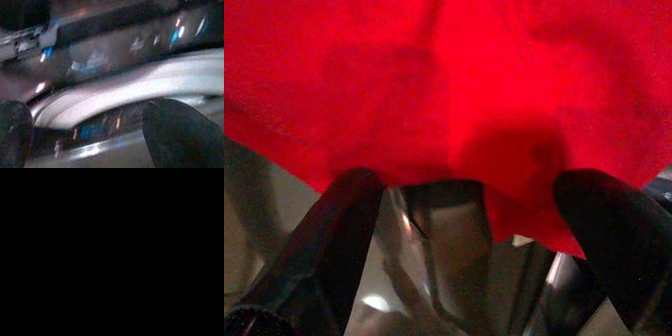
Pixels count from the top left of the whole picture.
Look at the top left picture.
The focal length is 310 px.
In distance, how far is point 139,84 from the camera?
69.2cm

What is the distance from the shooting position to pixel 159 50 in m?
0.69

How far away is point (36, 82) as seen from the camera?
0.61 m

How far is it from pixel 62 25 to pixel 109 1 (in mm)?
111

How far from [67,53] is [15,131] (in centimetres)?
57.1

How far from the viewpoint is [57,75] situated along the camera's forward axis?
2.105 feet

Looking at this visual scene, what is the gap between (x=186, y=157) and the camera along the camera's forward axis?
78 millimetres

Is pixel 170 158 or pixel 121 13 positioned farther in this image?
pixel 121 13

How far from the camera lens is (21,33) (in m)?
0.57

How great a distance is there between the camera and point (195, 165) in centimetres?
7.4

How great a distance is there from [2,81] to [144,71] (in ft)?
1.01

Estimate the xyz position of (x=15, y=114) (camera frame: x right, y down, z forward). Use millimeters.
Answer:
(-28, 9, 85)

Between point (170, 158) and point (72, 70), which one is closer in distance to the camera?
point (170, 158)

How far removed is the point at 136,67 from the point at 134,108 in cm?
9.2

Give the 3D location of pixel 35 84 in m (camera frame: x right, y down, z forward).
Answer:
(-0.157, 0.002, 0.615)

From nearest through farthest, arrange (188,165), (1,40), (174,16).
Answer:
1. (188,165)
2. (1,40)
3. (174,16)

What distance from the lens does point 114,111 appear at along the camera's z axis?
27.14 inches
